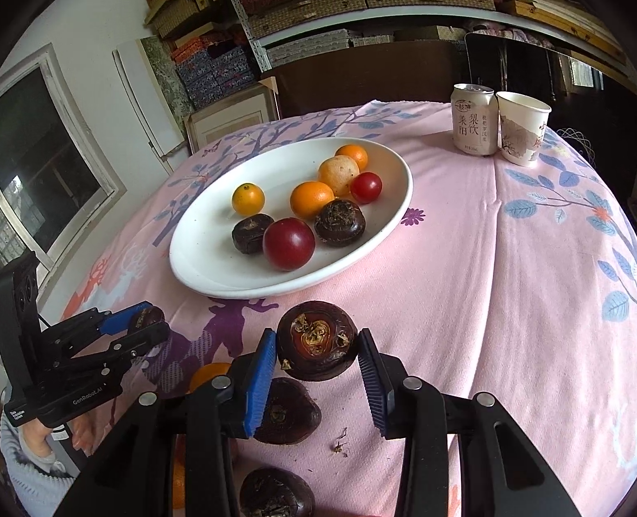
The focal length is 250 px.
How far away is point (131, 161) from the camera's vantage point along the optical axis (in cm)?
104.1

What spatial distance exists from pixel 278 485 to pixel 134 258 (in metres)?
0.388

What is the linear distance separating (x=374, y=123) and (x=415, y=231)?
0.286 metres

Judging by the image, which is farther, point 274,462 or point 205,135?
point 205,135

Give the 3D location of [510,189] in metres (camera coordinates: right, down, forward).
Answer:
(0.202, -0.076, 0.202)

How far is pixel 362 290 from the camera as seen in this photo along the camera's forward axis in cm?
18.3

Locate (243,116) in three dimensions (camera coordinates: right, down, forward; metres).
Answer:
(-0.381, -0.736, 1.113)

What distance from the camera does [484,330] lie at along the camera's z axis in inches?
5.16

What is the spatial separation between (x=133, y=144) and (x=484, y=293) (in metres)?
1.587

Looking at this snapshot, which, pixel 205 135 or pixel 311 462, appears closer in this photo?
pixel 311 462

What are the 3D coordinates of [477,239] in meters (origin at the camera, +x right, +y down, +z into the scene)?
(0.132, -0.018, 0.179)

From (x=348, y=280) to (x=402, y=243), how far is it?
0.056m

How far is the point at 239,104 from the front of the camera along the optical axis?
107.7 cm

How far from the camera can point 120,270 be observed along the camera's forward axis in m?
0.318

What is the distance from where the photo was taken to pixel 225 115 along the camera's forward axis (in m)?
1.135

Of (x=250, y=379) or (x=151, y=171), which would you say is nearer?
(x=250, y=379)

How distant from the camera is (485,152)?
0.253 m

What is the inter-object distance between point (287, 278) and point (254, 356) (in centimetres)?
11.0

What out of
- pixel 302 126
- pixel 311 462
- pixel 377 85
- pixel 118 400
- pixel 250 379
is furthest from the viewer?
pixel 377 85

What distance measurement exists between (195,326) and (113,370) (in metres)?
0.093

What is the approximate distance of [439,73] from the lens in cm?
72.1

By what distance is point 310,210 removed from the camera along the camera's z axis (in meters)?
0.224

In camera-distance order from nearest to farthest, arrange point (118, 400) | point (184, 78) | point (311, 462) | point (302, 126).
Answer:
1. point (311, 462)
2. point (118, 400)
3. point (302, 126)
4. point (184, 78)
